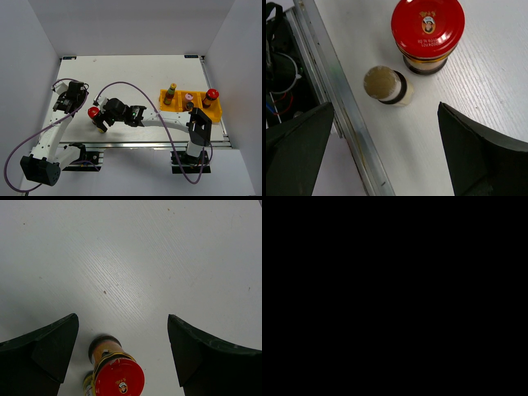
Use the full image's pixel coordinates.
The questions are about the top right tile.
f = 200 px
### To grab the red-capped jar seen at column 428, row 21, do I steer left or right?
Should be right.

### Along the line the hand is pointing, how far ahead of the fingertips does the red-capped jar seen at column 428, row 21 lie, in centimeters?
7.2 cm along the approach axis.

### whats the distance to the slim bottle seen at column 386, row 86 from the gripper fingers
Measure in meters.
Close to 0.017 m.

